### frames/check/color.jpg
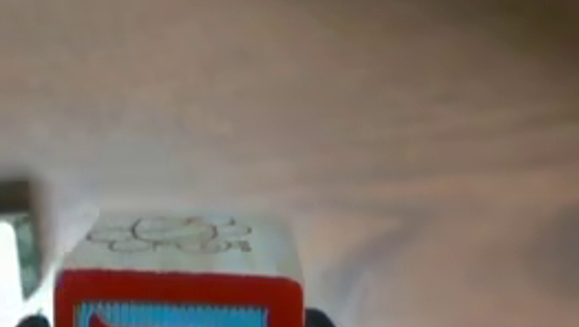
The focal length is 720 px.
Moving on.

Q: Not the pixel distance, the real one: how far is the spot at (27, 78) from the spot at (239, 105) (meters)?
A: 0.083 m.
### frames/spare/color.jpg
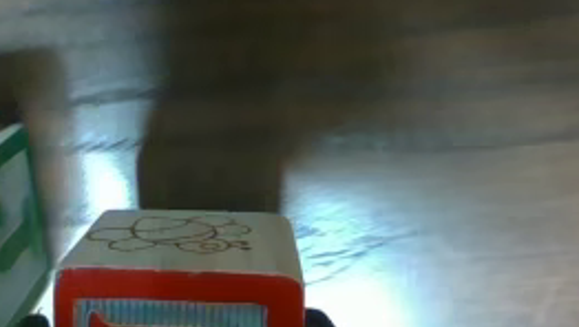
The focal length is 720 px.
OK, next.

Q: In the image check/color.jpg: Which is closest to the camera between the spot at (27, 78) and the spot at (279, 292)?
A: The spot at (279, 292).
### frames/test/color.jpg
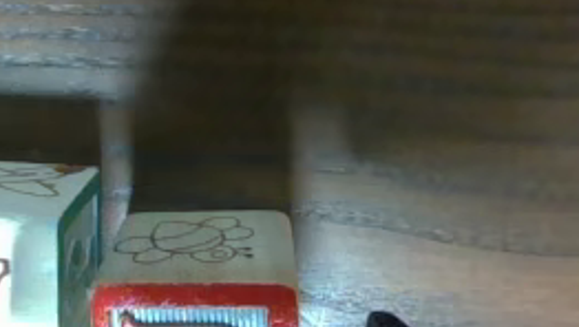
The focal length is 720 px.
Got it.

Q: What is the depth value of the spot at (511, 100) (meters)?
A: 0.127 m.
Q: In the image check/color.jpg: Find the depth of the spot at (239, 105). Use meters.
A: 0.275 m.
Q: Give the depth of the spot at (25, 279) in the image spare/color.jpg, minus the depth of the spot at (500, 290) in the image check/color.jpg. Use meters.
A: -0.177 m.
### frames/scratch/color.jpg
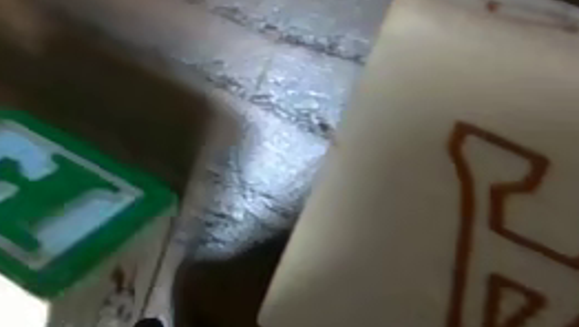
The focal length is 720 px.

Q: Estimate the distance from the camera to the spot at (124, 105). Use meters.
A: 0.091 m.
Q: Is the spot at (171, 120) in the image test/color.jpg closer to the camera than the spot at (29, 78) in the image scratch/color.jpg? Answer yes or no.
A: No.
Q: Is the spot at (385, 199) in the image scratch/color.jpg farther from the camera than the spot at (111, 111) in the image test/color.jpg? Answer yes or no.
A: No.
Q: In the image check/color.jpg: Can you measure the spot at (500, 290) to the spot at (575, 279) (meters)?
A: 0.028 m.
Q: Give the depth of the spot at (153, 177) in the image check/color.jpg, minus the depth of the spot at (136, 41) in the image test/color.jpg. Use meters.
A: 0.152 m.
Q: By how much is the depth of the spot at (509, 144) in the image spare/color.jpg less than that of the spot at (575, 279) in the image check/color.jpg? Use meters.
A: 0.172 m.
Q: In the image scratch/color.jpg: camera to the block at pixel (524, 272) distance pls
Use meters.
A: 0.051 m.
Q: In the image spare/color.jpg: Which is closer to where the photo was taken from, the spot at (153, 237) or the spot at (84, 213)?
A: The spot at (153, 237).
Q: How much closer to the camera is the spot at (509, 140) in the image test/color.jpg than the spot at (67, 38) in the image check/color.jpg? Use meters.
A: 0.137 m.
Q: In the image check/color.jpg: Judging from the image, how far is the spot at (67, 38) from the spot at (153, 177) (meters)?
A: 0.064 m.
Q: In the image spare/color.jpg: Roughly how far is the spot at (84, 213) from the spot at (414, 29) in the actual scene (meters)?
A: 0.064 m.
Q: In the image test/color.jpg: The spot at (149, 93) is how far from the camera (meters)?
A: 0.124 m.
